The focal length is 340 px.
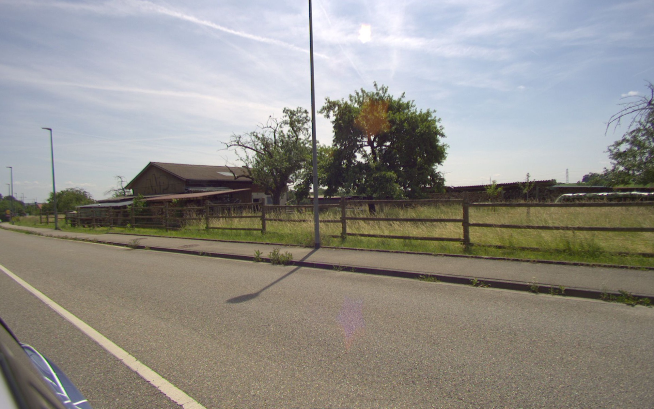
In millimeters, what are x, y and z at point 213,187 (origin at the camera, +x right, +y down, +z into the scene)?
(-11931, -1669, 37231)

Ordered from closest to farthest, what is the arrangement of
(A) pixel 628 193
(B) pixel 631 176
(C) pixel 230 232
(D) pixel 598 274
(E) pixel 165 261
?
(D) pixel 598 274
(E) pixel 165 261
(C) pixel 230 232
(B) pixel 631 176
(A) pixel 628 193

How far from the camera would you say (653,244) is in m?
7.51

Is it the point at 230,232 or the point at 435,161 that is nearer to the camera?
the point at 230,232

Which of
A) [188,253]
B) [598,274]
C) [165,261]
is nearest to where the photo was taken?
[598,274]

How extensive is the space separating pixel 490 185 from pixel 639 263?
2447cm

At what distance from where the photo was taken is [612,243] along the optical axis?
7442mm

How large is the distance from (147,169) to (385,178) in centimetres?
3340

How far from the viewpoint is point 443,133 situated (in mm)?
18978

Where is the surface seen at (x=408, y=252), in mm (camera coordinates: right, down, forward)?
(2210, 1230, 8708)

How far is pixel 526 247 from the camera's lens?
7912 millimetres

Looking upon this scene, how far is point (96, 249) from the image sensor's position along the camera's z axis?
1431 cm

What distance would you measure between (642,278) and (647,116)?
1856 centimetres

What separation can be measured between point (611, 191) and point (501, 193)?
23.7ft

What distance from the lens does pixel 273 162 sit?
23.1m

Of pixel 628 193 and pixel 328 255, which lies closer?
pixel 328 255

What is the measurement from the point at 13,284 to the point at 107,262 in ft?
9.10

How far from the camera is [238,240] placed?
516 inches

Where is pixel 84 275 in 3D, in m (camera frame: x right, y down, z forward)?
(-5.69, 1.67, 8.15)

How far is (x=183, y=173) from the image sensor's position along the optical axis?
37.1 metres

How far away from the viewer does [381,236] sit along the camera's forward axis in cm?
1011

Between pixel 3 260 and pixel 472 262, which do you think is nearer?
pixel 472 262

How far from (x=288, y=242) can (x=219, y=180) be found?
2781cm
